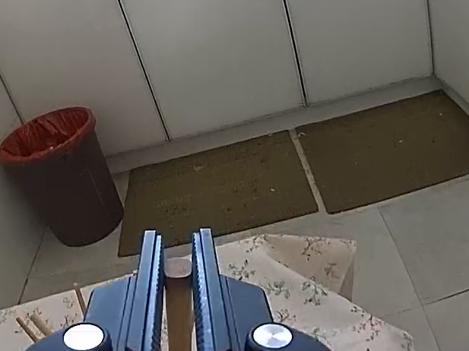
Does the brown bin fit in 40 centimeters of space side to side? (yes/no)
yes
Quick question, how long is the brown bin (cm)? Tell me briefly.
Looks like 36.7 centimeters.
